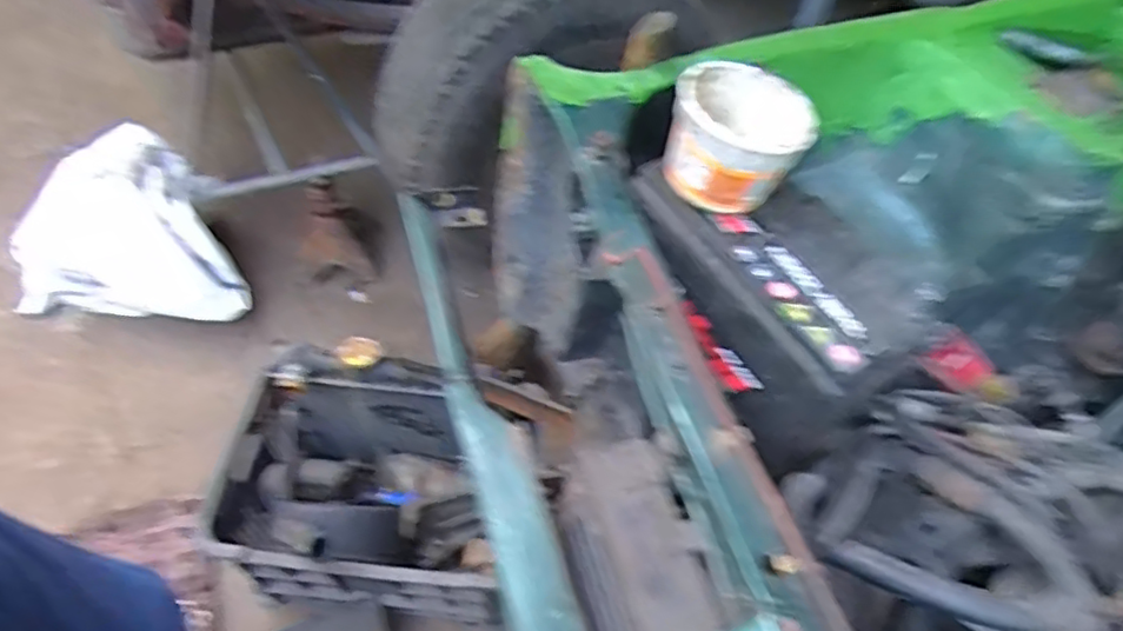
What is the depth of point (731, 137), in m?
0.50
